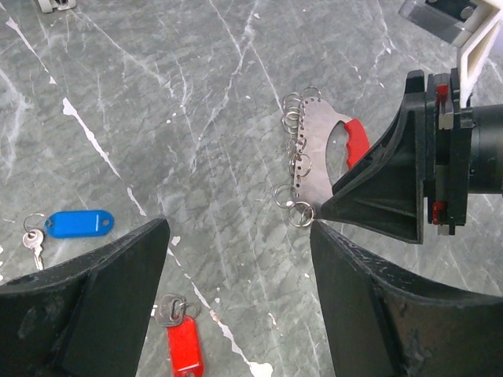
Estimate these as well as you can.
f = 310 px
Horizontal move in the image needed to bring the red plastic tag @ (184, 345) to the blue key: left.
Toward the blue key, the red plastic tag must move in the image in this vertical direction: up.
